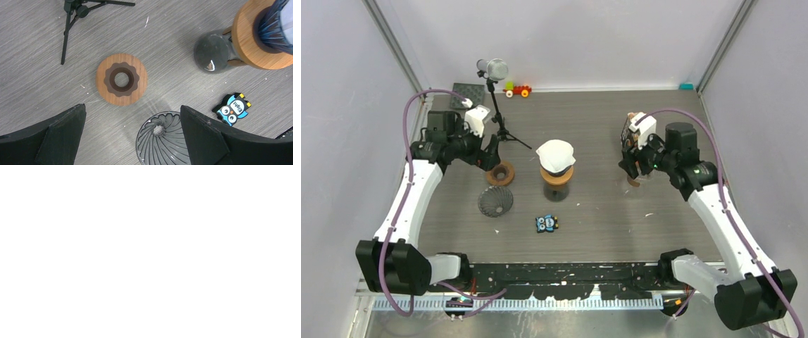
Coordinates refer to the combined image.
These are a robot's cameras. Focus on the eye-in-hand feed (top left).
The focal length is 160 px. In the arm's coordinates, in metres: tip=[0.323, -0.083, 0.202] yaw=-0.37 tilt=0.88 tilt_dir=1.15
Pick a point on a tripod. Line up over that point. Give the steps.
Tripod: at (83, 12)
Spot straight below the gripper: (128, 98)
Gap right in the image: about -0.076 m
Gap up in the image: about 0.145 m
Image right, in the arm's axes = (cos(yaw), sin(yaw)) = (cos(-0.37), sin(-0.37)) = (0.932, -0.362)
Image up, in the arm's axes = (-sin(yaw), cos(yaw)) = (0.362, 0.932)
Move = gap right * image right + gap up * image up = -0.076 * (0.932, -0.362) + 0.145 * (0.362, 0.932) = (-0.018, 0.163) m
New position = tip + move = (0.323, -0.083) + (-0.018, 0.163) = (0.305, 0.080) m
Length of the move = sqrt((-0.018)^2 + 0.163^2) = 0.164 m
Already lined up (within 0.02 m)? 0.164 >= 0.02, so no
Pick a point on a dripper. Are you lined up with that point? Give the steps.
Dripper: at (273, 24)
Spot straight below the gripper: (128, 98)
Gap right in the image: about 0.148 m
Gap up in the image: about 0.084 m
Image right, in the arm's axes = (cos(yaw), sin(yaw)) = (cos(-0.37), sin(-0.37)) = (0.932, -0.362)
Image up, in the arm's axes = (-sin(yaw), cos(yaw)) = (0.362, 0.932)
Move = gap right * image right + gap up * image up = 0.148 * (0.932, -0.362) + 0.084 * (0.362, 0.932) = (0.168, 0.025) m
New position = tip + move = (0.323, -0.083) + (0.168, 0.025) = (0.491, -0.058) m
Length of the move = sqrt(0.168^2 + 0.025^2) = 0.170 m
Lined up (within 0.02 m)? 0.170 >= 0.02, so no
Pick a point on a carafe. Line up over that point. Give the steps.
Carafe: at (215, 54)
Spot straight below the gripper: (128, 98)
Gap right in the image: about 0.150 m
Gap up in the image: about 0.078 m
Image right, in the arm's axes = (cos(yaw), sin(yaw)) = (cos(-0.37), sin(-0.37)) = (0.932, -0.362)
Image up, in the arm's axes = (-sin(yaw), cos(yaw)) = (0.362, 0.932)
Move = gap right * image right + gap up * image up = 0.150 * (0.932, -0.362) + 0.078 * (0.362, 0.932) = (0.168, 0.018) m
New position = tip + move = (0.323, -0.083) + (0.168, 0.018) = (0.491, -0.065) m
Length of the move = sqrt(0.168^2 + 0.018^2) = 0.169 m
Already lined up (within 0.02 m)? 0.169 >= 0.02, so no
